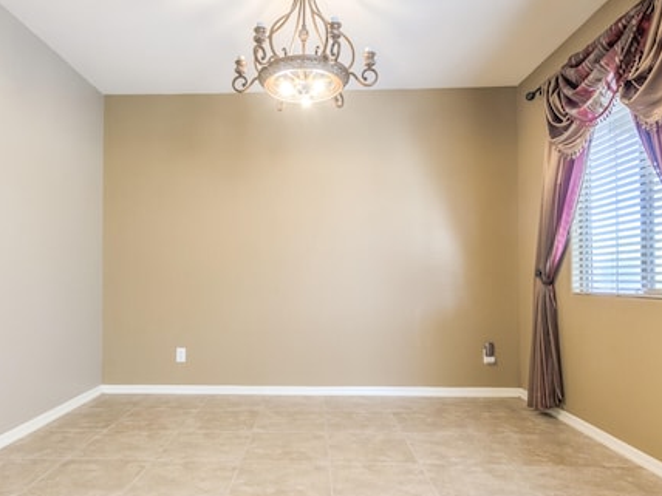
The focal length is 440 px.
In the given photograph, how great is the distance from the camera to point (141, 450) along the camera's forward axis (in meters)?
2.49

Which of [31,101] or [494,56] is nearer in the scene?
[31,101]

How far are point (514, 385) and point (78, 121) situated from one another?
13.9 feet

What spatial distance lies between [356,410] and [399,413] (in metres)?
0.33

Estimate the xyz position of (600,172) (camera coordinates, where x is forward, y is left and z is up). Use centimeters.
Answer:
(295, -168, 47)

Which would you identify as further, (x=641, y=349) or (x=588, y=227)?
(x=588, y=227)

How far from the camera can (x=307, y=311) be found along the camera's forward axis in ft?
12.6

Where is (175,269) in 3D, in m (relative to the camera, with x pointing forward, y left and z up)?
(3.79, 1.39, -0.19)

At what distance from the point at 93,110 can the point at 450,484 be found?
3.84 metres

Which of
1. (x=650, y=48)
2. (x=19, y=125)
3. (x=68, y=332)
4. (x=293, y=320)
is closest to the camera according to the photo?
(x=650, y=48)

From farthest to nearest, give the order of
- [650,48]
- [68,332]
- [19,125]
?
[68,332] > [19,125] > [650,48]

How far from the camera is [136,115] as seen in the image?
3.86m

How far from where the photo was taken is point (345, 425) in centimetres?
302

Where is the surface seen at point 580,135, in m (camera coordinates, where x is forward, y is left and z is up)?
(2.93, -1.54, 0.70)

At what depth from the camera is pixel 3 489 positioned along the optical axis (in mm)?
1959

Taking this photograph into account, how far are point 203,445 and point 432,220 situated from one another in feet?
8.44

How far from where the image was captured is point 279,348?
3798 millimetres

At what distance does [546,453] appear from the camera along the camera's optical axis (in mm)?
2626

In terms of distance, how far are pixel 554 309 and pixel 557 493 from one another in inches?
58.0

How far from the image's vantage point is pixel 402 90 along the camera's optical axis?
3.95 meters

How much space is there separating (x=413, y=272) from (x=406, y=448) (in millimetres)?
1613

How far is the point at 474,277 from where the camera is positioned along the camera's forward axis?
390 centimetres
